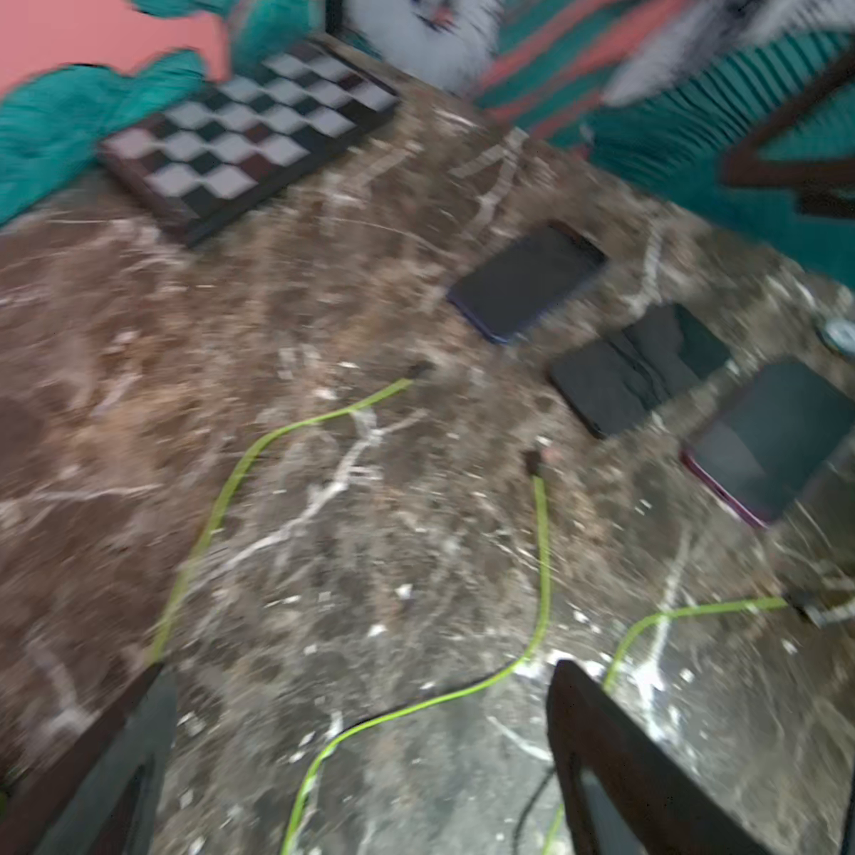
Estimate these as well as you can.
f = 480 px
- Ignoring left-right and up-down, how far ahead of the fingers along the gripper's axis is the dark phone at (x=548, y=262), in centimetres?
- 38.4 cm.
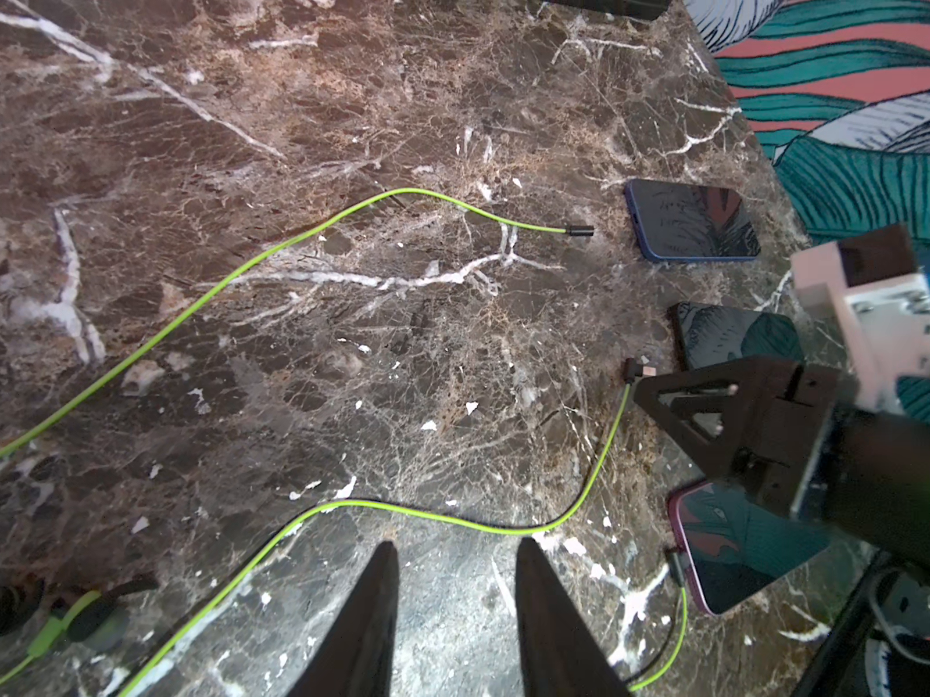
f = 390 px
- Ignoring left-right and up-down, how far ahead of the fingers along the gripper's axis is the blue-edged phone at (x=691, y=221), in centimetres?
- 29.7 cm.
